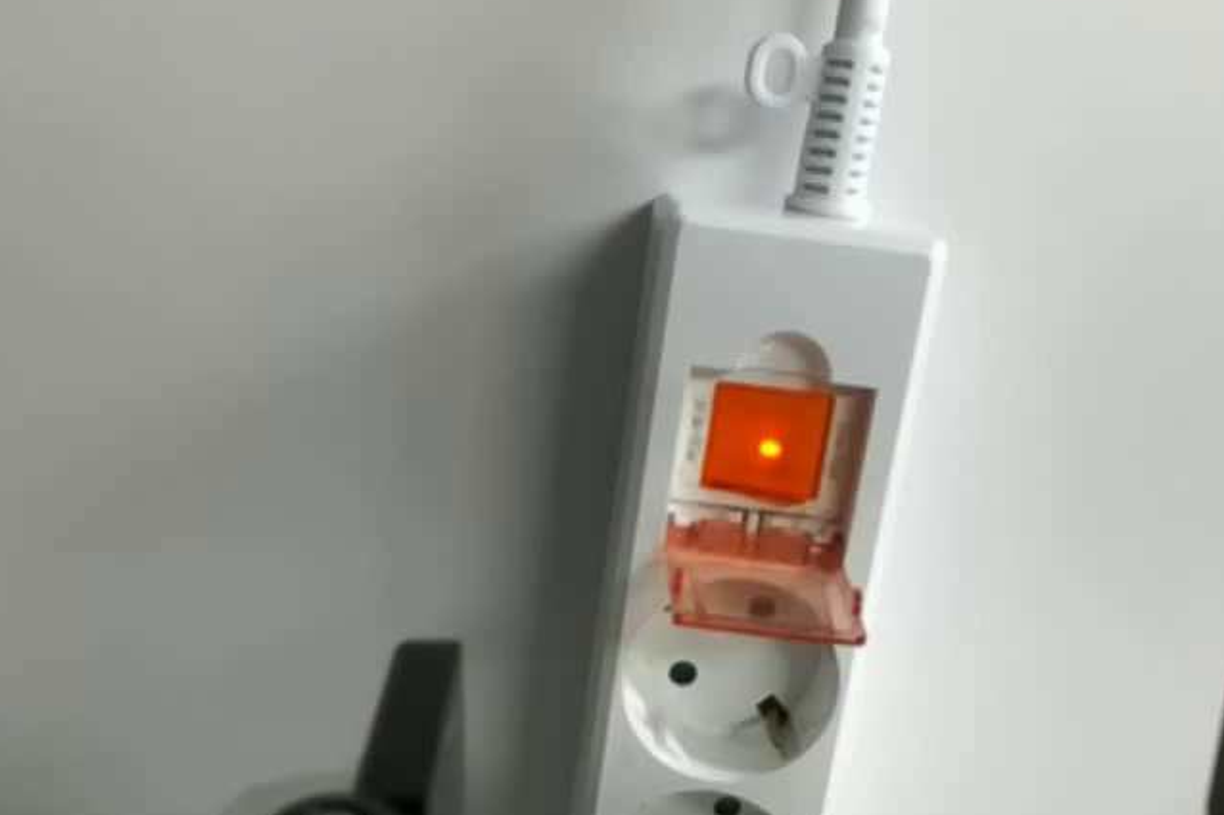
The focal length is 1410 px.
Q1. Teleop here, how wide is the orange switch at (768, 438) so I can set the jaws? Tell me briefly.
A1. Around 2.1 centimeters across.

